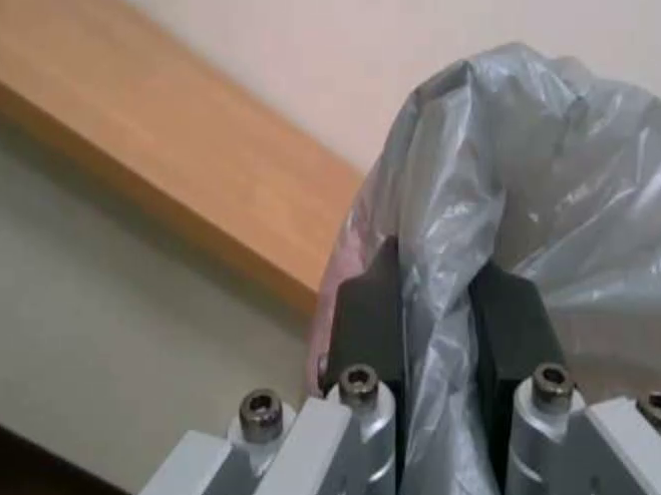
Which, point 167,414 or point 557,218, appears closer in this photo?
point 557,218

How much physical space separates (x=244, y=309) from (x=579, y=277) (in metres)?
0.186

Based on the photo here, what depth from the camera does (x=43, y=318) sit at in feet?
0.947

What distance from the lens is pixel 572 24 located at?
0.545m

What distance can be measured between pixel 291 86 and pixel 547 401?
52.1 centimetres

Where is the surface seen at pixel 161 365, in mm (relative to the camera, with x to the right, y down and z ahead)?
(-96, 51, 292)

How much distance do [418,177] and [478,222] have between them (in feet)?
0.063

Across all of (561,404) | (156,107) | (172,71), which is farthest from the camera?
(172,71)

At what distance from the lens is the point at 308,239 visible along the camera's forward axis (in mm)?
321

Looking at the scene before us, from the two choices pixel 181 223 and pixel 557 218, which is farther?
pixel 181 223

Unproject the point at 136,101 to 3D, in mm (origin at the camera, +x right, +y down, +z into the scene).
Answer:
(-125, -72, 335)

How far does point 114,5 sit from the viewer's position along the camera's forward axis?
519mm

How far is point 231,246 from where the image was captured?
0.253 meters

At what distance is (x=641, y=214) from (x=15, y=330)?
0.313 meters

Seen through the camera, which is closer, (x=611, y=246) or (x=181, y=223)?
(x=611, y=246)

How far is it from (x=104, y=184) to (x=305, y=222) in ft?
0.415

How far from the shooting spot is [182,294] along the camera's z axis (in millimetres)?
280

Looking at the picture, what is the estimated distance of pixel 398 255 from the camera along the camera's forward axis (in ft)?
0.432

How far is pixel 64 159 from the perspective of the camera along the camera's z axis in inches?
10.31

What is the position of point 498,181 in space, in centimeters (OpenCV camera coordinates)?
(4.8, -1.4, 13.4)

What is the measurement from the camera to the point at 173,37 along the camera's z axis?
1.854ft

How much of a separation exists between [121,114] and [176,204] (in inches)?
3.16

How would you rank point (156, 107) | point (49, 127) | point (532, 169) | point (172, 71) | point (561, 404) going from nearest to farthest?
point (561, 404) < point (532, 169) < point (49, 127) < point (156, 107) < point (172, 71)
